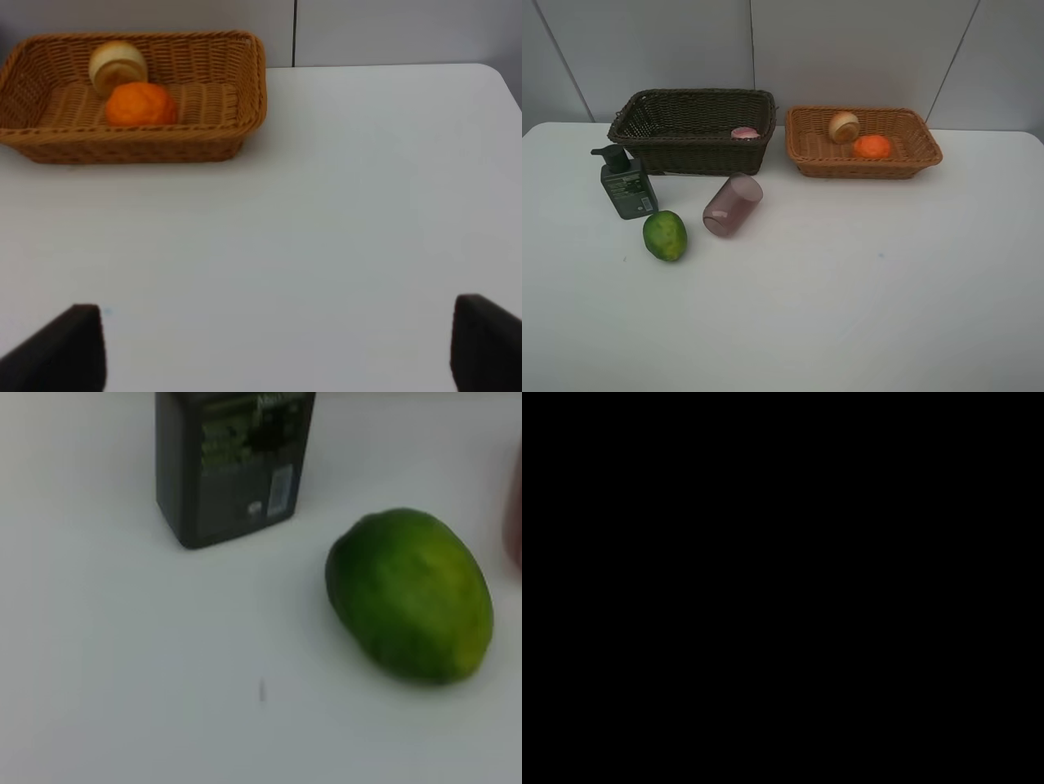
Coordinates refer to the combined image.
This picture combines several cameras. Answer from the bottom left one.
* **the surface at (495,605) distance from viewpoint (centimeters):** 38.6
* **the surface at (321,737) z-depth (centimeters):** 34.2
* **camera-to-green fruit at (408,596) distance (centimeters):** 33.0
* **real distance the surface at (172,551) to the green fruit at (408,596) (centimeters):** 10.9
* **camera-to-surface at (194,654) distance (centimeters):** 36.1
* **the surface at (185,630) distance to camera (centimeters):** 36.8
